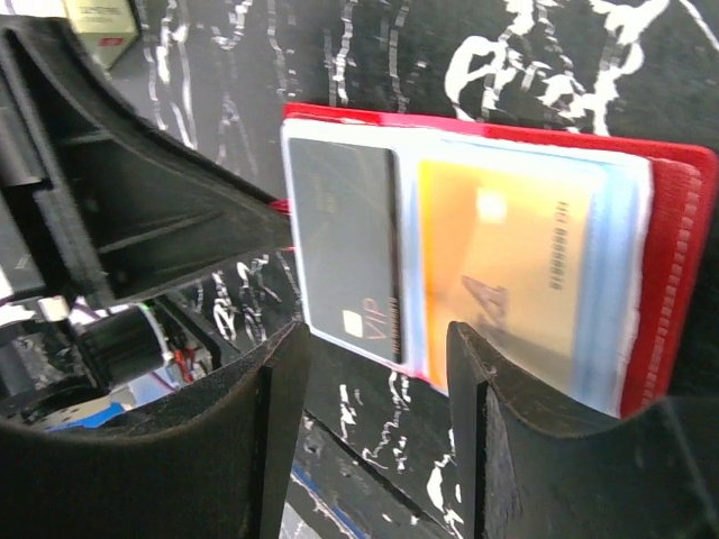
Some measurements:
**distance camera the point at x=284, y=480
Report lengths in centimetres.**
11.6 centimeters.

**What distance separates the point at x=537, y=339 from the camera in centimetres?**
13.7 centimeters.

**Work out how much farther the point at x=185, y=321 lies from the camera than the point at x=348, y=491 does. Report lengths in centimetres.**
12.2 centimeters.

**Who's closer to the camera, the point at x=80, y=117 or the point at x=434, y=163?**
The point at x=434, y=163.

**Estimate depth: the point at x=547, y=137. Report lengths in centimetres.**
12.6 centimeters.

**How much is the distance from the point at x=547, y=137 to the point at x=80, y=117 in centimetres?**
14.9 centimeters.

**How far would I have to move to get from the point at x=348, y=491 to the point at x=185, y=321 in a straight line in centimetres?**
20.9 centimeters.

